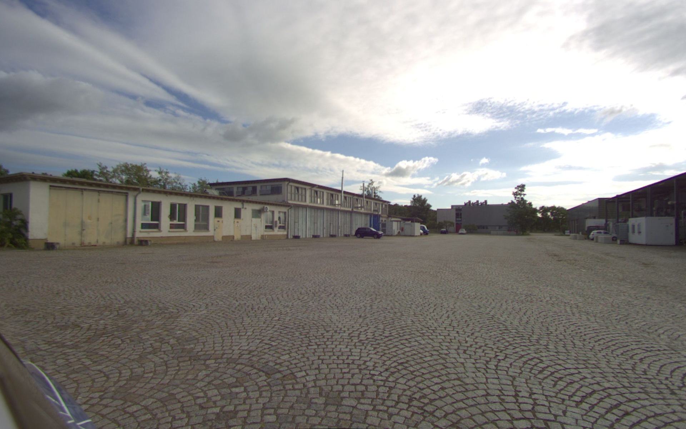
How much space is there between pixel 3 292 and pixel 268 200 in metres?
37.6

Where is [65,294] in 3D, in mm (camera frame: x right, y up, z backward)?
(-5727, -1654, -7511)

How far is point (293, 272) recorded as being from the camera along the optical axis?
35.4 ft

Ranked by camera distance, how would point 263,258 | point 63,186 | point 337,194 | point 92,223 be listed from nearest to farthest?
point 263,258 < point 63,186 < point 92,223 < point 337,194

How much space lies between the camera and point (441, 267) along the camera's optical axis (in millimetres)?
13636

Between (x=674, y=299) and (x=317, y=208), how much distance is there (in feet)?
145

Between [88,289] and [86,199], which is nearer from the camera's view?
[88,289]

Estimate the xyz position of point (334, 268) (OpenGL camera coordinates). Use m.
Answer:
(-0.12, -1.84, -12.28)

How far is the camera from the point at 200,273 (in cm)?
1068

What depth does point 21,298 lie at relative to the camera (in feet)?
23.5

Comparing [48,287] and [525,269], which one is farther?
[525,269]

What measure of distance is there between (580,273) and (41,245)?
27449mm

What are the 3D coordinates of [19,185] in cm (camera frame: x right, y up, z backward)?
(-1869, 159, -2097)

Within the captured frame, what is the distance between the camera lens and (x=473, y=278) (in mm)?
10345

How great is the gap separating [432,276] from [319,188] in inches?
1647

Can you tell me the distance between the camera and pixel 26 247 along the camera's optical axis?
20.1 meters

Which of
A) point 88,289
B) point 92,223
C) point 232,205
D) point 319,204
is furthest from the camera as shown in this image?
point 319,204

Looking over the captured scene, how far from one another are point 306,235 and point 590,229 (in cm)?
5113

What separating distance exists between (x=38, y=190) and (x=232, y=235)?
53.7ft

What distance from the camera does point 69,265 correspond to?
12.9 metres

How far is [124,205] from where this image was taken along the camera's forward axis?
25.6 m

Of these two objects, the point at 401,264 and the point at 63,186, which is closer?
the point at 401,264

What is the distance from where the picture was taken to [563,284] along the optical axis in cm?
987
